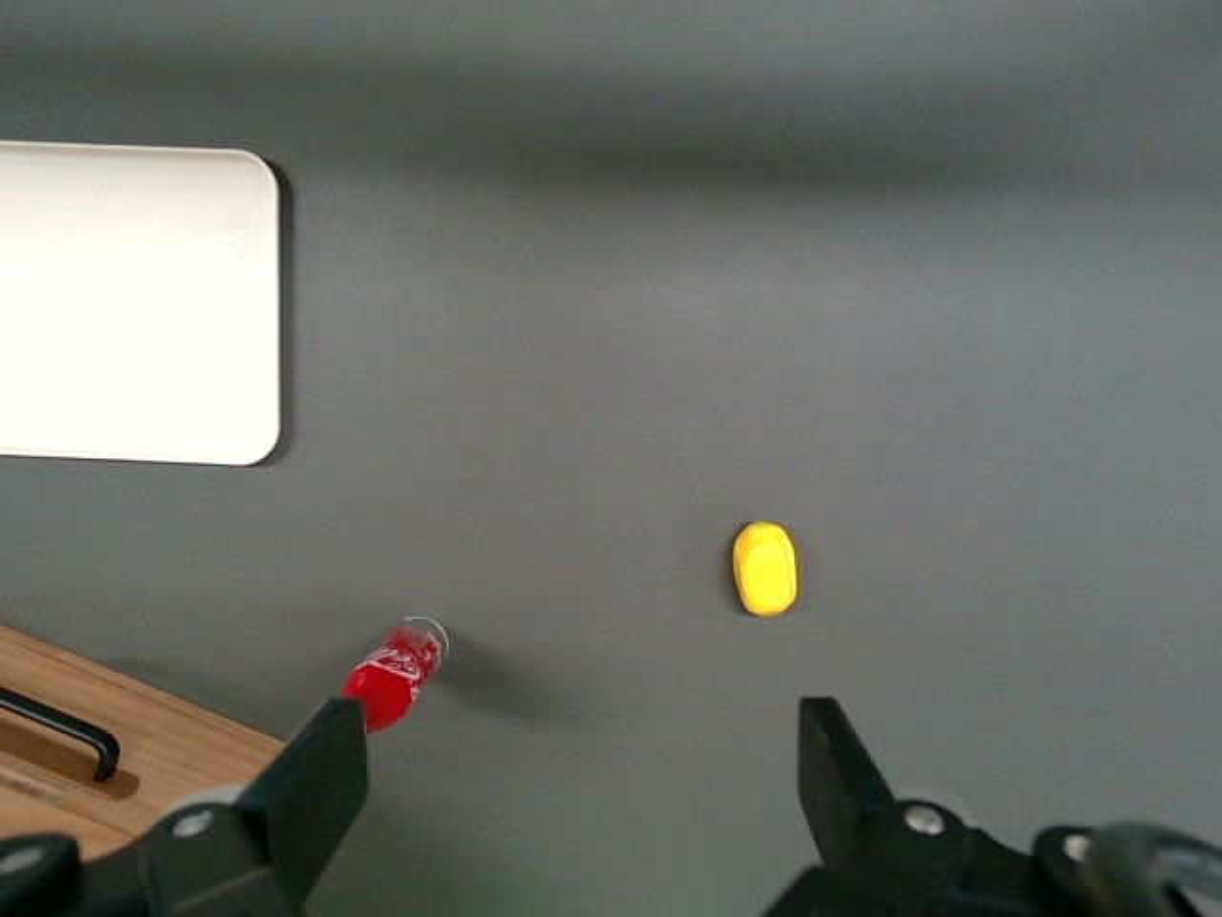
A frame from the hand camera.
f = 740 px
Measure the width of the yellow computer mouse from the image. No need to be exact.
~0.05 meters
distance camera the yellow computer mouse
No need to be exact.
~0.61 meters
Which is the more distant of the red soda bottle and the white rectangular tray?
the white rectangular tray
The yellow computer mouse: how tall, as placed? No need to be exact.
~0.04 meters
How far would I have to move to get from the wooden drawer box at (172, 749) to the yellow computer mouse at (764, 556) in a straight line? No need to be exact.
~0.52 meters
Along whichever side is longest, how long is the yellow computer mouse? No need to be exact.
~0.08 meters
